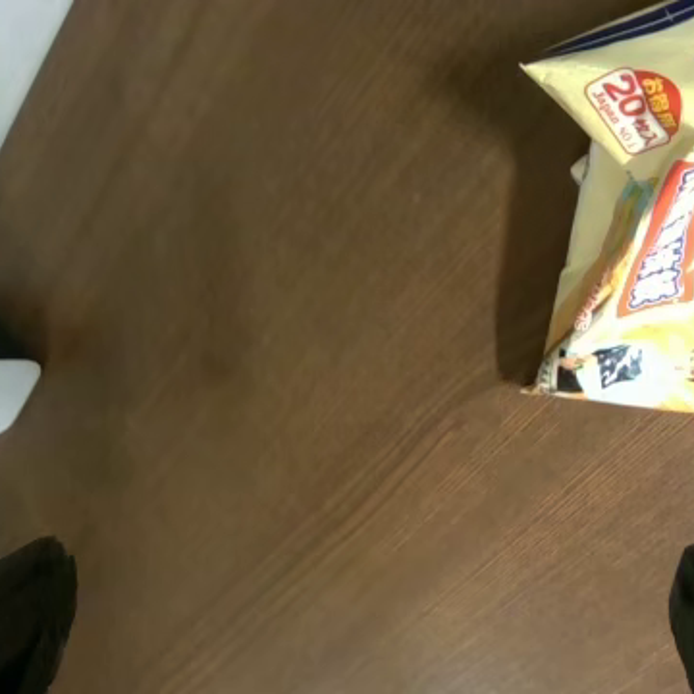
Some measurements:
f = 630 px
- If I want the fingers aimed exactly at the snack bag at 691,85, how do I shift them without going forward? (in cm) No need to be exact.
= 12 right, 6 up
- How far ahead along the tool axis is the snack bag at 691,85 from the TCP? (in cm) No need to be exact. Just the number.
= 19
